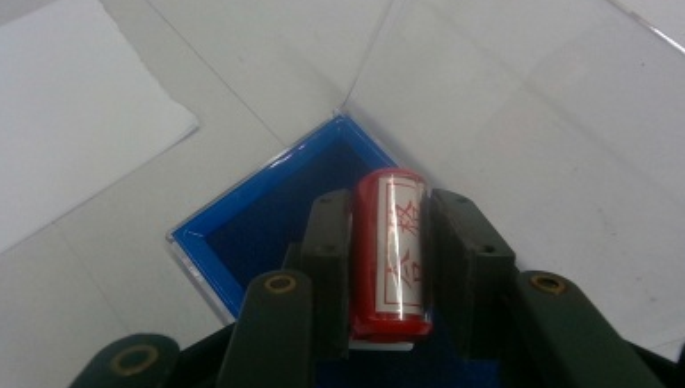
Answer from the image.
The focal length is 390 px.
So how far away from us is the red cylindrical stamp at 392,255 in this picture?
86 mm.
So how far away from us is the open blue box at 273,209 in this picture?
146 mm.
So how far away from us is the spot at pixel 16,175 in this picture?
163 mm.
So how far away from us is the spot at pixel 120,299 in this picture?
145 mm.
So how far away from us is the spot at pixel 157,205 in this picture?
161 mm.
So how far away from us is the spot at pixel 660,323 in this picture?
151 mm.
